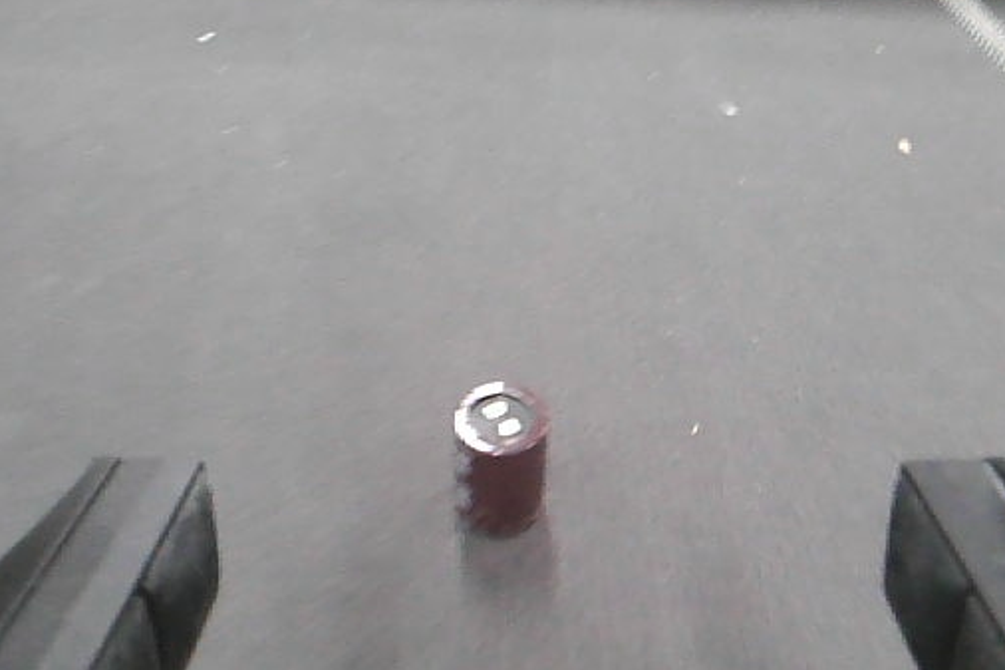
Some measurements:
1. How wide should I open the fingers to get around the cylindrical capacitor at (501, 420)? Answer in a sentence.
Width-wise, the cylindrical capacitor at (501, 420) comes in at 3 centimeters.
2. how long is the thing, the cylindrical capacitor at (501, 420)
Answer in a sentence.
The span of the cylindrical capacitor at (501, 420) along its longest direction is 5 centimeters.
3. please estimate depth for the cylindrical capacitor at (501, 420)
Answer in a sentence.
The z-distance from the camera to the cylindrical capacitor at (501, 420) is 31 centimeters.
